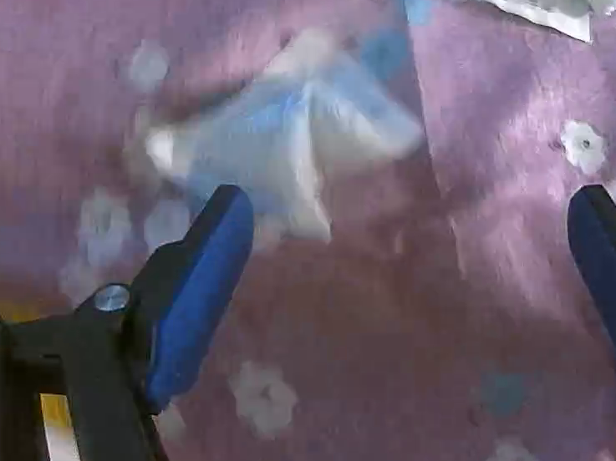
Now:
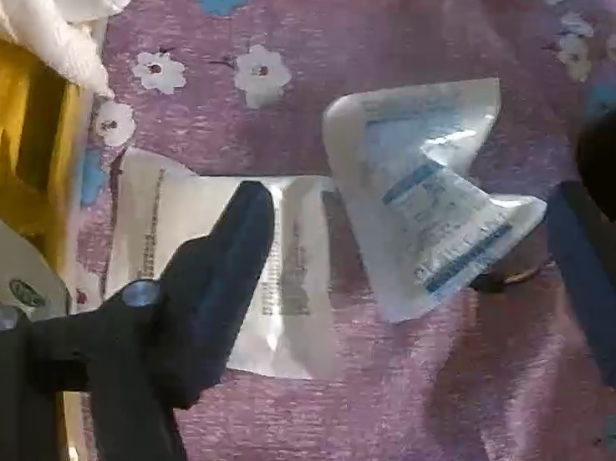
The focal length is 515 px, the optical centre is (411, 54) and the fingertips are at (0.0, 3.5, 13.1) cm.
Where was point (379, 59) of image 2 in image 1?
[394, 355]
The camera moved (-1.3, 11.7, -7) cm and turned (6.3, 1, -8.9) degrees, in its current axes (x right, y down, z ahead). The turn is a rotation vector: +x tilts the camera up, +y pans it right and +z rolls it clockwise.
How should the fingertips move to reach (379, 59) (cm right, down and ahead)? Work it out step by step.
In image 1: (394, 355)
Lens distortion: too large to triangulate
Depth ≈ 21.7 cm
Right of the camera = (x − centre x) × depth / focal length = (379 − 411) × 21.7 / 515 = -1.3 cm
Down from the camera = (y − centre y) × depth / focal length = (59 − 54) × 21.7 / 515 = 0.2 cm
From the fingertips = (right, down, depth) − fingertips = (-1.3, 0.2, 21.7) − (0.0, 3.5, 13.1) = (-1.3, -3.3, 8.6) cm
Between the fingers? no
